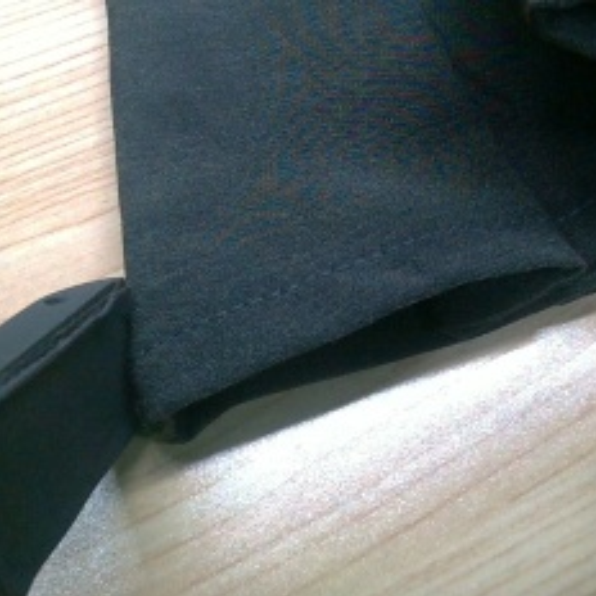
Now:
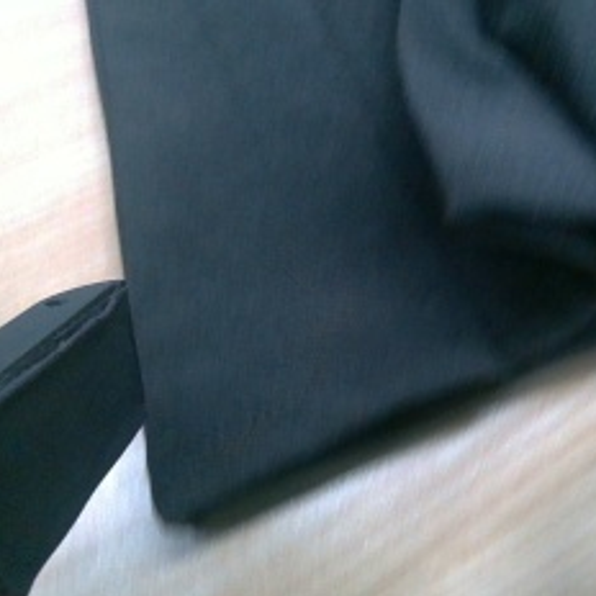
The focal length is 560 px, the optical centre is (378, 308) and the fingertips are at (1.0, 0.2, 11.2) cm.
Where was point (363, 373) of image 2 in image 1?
[408, 250]
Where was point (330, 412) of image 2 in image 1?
[364, 289]
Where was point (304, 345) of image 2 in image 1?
[333, 219]
